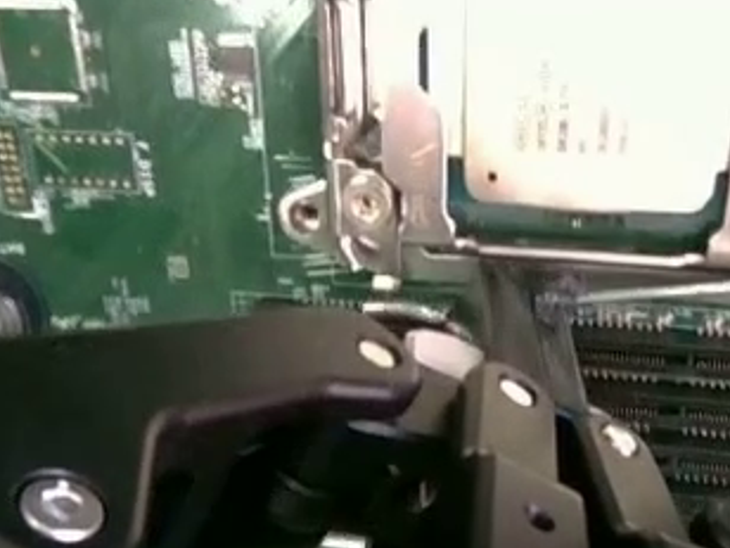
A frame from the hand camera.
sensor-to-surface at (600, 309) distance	15.7 cm.
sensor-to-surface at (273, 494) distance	10.7 cm.
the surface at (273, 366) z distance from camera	10.3 cm.
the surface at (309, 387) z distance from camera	10.2 cm.
